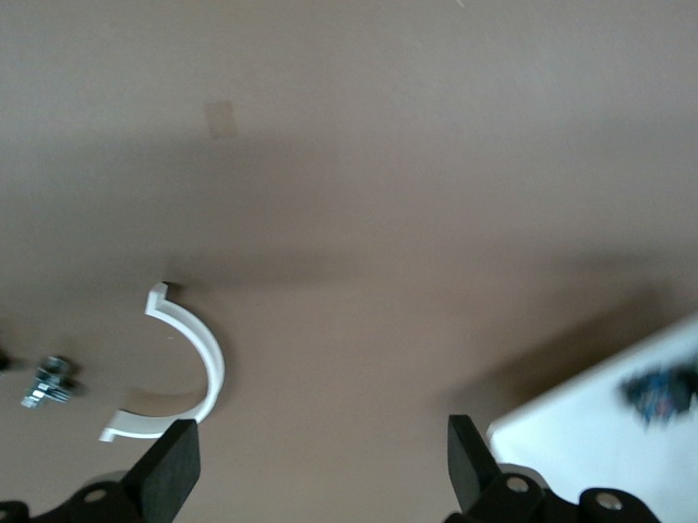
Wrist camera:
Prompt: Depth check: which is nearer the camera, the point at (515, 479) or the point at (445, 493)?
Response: point at (515, 479)

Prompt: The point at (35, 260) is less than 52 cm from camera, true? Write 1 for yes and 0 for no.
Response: 1

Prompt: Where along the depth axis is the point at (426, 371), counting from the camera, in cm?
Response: 45.3

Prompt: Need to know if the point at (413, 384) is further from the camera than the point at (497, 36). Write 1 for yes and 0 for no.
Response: 1

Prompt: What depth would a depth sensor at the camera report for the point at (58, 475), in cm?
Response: 49.4

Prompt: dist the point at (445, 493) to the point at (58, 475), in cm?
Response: 46.3

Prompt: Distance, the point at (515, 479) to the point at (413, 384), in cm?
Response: 36.5

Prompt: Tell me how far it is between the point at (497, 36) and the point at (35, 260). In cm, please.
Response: 46.2

